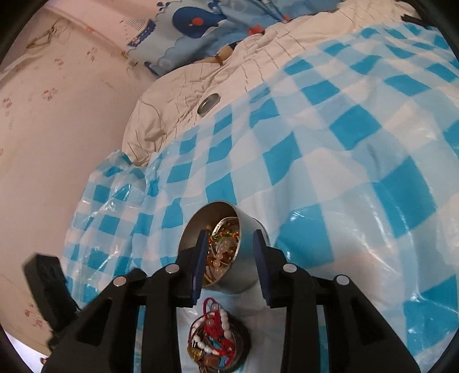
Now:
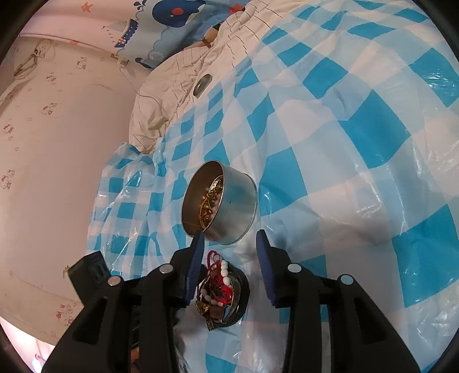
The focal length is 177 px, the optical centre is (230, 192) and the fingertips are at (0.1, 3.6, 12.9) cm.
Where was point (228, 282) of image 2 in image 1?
[229, 335]
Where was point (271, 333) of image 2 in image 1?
out of view
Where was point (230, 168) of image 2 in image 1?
[242, 213]
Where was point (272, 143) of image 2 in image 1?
[297, 195]
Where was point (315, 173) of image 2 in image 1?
[343, 237]
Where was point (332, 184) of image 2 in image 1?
[358, 252]
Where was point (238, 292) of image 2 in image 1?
[241, 347]
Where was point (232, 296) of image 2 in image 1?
[235, 350]
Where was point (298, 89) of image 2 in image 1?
[325, 134]
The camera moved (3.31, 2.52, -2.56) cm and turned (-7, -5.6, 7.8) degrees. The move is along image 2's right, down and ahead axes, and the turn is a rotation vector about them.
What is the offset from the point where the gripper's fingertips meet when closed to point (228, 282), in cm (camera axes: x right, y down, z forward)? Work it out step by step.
Match in image 1: (229, 335)
Lens distortion: too large to triangulate
Estimated depth ≈ 17.5 cm
Right of the camera ≈ -0.2 cm
Down from the camera ≈ 9.8 cm
Offset = (right, down, depth) − fingertips = (-0.2, 9.8, 17.5) − (0.1, 3.6, 12.9) = (-0.3, 6.2, 4.6) cm
Would closing now pinch that exact spot? no
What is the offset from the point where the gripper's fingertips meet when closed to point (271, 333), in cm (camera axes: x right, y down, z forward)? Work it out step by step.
Match in image 1: out of view, so can't triangulate
Estimated depth ≈ 11.6 cm
Right of the camera ≈ 3.6 cm
Down from the camera ≈ 12.4 cm
Offset = (right, down, depth) − fingertips = (3.6, 12.4, 11.6) − (0.1, 3.6, 12.9) = (3.5, 8.8, -1.3) cm
Would closing now pinch that exact spot? no
